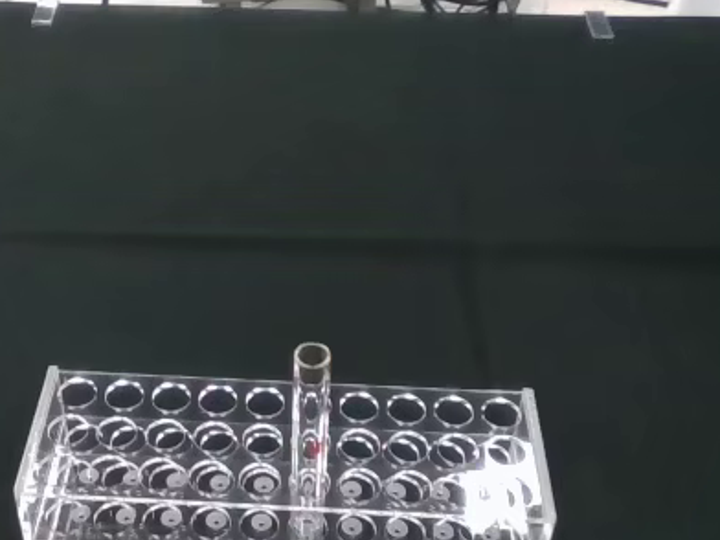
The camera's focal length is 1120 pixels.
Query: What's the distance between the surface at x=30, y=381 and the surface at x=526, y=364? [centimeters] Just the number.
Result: 30.3
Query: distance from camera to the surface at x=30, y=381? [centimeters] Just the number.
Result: 66.0
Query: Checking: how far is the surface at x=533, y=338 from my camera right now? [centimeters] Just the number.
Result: 72.4
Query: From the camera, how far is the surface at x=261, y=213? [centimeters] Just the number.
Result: 80.0
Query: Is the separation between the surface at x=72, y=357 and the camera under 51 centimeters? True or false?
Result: false
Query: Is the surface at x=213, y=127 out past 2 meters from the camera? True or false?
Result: false
